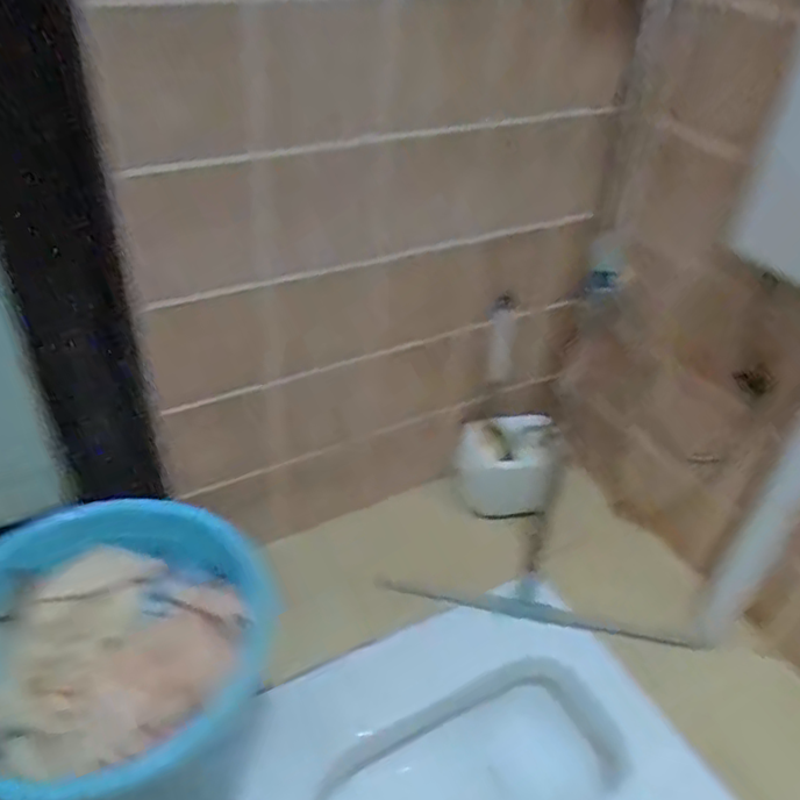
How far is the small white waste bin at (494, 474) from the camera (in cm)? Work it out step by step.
Edge pixels: (503, 416), (503, 518)
True span ~ 17.1 cm
Span in the image = 518 - 416 = 102 px
Focal length ~ 730 px
Depth = focal length * true span / span in the image = 730 * 17.1 / 102 = 122.4 cm
